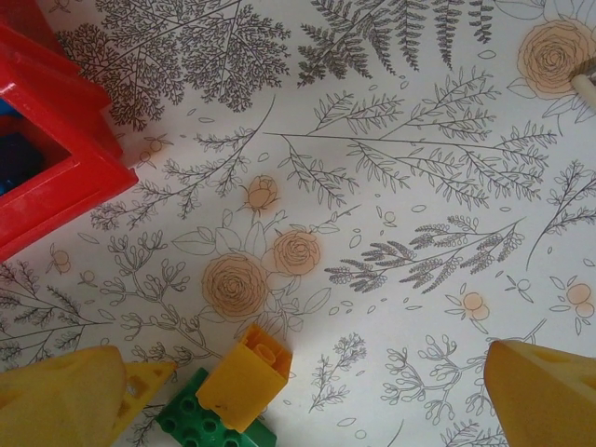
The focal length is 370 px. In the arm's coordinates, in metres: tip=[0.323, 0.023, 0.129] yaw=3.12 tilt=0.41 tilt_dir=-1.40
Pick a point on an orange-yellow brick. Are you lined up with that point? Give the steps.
Orange-yellow brick: at (251, 374)
Going straight down, the gripper lands at: (319, 277)
Offset right in the picture ≈ -0.033 m
Offset up in the picture ≈ -0.045 m
Picture right, in the arm's axes = (cos(yaw), sin(yaw)) = (cos(3.12), sin(3.12)) = (-1.000, 0.022)
Picture up, in the arm's axes = (-sin(yaw), cos(yaw)) = (-0.022, -1.000)
Move = offset right * picture right + offset up * picture up = -0.033 * (-1.000, 0.022) + (-0.045) * (-0.022, -1.000) = (0.034, 0.044) m
New position = tip + move = (0.323, 0.023) + (0.034, 0.044) = (0.357, 0.067) m
Distance to move = sqrt(0.034^2 + 0.044^2) = 0.056 m
Lined up (within 0.02 m)? 0.056 >= 0.02, so no
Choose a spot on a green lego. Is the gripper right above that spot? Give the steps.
Green lego: at (191, 424)
Going straight down, the gripper lands at: (319, 277)
Offset right in the picture ≈ -0.070 m
Offset up in the picture ≈ -0.079 m
Picture right, in the arm's axes = (cos(yaw), sin(yaw)) = (cos(3.12), sin(3.12)) = (-1.000, 0.022)
Picture up, in the arm's axes = (-sin(yaw), cos(yaw)) = (-0.022, -1.000)
Move = offset right * picture right + offset up * picture up = -0.070 * (-1.000, 0.022) + (-0.079) * (-0.022, -1.000) = (0.072, 0.077) m
New position = tip + move = (0.323, 0.023) + (0.072, 0.077) = (0.395, 0.100) m
Distance to move = sqrt(0.072^2 + 0.077^2) = 0.105 m
Lined up (within 0.02 m)? 0.105 >= 0.02, so no
